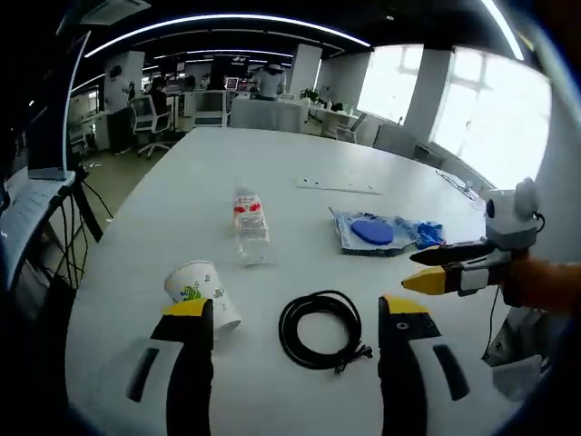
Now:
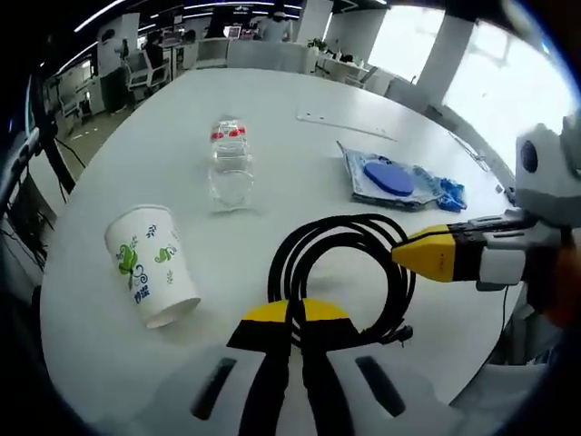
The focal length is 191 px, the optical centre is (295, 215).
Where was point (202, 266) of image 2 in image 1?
[237, 303]
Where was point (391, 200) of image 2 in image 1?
[373, 250]
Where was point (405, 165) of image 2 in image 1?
[387, 218]
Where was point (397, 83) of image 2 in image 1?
[385, 127]
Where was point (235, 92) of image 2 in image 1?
[242, 157]
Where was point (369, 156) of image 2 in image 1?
[356, 215]
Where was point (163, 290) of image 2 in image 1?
[221, 314]
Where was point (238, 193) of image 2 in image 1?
[259, 252]
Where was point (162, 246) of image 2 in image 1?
[216, 288]
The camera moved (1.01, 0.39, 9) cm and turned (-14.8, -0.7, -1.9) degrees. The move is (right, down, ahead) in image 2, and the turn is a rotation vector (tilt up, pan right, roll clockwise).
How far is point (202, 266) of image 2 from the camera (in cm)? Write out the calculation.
Match in image 1: (237, 303)
Lens distortion: too large to triangulate
Depth ≈ 16.3 cm
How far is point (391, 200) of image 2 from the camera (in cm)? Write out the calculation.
Match in image 1: (373, 250)
Lens distortion: too large to triangulate
Depth ≈ 26.0 cm
